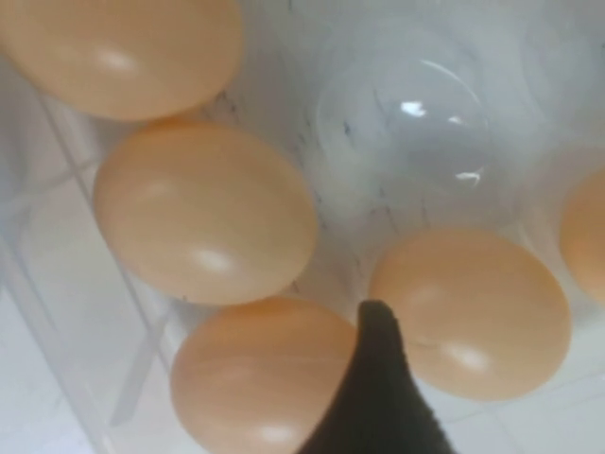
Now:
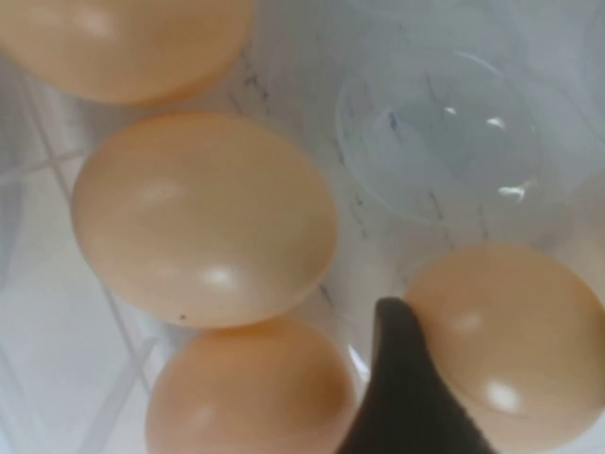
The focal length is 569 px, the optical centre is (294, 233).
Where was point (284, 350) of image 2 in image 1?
[254, 328]
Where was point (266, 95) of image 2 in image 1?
[235, 105]
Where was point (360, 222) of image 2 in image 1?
[320, 216]
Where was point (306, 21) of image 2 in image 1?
[270, 40]
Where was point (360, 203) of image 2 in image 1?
[320, 199]
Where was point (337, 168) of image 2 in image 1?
[299, 169]
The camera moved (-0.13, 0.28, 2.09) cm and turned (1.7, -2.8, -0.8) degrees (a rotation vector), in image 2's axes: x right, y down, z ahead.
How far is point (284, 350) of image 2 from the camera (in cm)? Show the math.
Match in image 1: (254, 328)
Lens distortion: small
Without the rotation = (254, 328) rotated by (-1.7, 2.8, 0.8) degrees = (280, 345)
Parallax in y = 345 - 350 = -5 px, too small to triangulate
Depth ≈ 12.8 cm
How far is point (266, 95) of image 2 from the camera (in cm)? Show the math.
Match in image 1: (235, 105)
Lens distortion: small
Without the rotation = (235, 105) rotated by (-1.7, 2.8, 0.8) degrees = (265, 122)
Parallax in y = 122 - 95 = 27 px
Pixels from centre = 122 - 233 = -111 px
Depth = (focal length * move down - pixels from centre * move ahead) / parallax = (569 * 0.28 - (-111) * 2.09) / 27 = (159.32 - (-231.99)) / 27 = 391.31 / 27 = 14.5 cm
